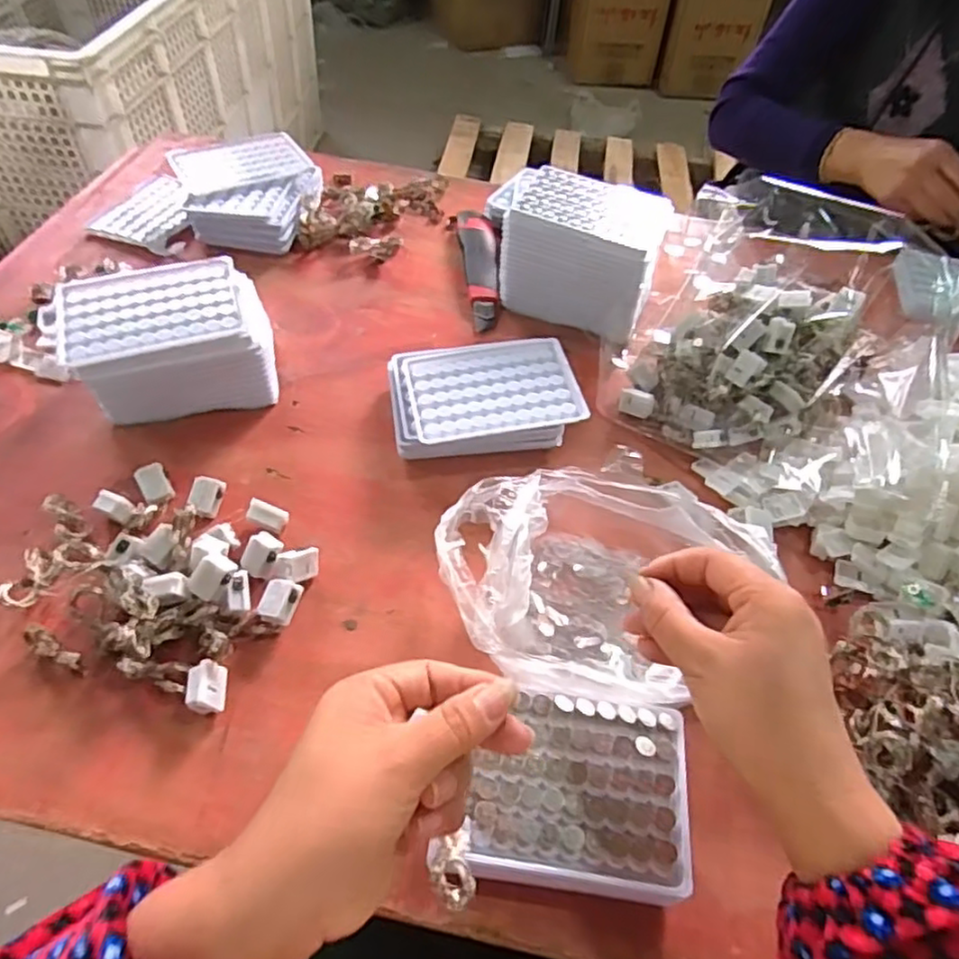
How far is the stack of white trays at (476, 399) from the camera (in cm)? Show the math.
Endpoints: (391, 410), (579, 389)
Physical span ≈ 15.1 cm
Span in the image = √((579 - 391)² + (410 - 389)²) = 189 px
Focal length ≈ 670 px
Depth = focal length × physical span / span in the image = 670 × 15.1 / 189 = 53.5 cm
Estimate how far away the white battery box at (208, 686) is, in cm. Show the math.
Endpoints: (206, 659), (206, 715)
Physical span ≈ 3.3 cm
Span in the image = 715 - 659 = 56 px
Depth = focal length × physical span / span in the image = 670 × 3.3 / 56 = 39.5 cm
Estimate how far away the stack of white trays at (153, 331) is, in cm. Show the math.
Endpoints: (58, 357), (272, 328)
Physical span ≈ 17.2 cm
Span in the image = √((272 - 58)² + (357 - 328)²) = 216 px
Depth = focal length × physical span / span in the image = 670 × 17.2 / 216 = 53.4 cm
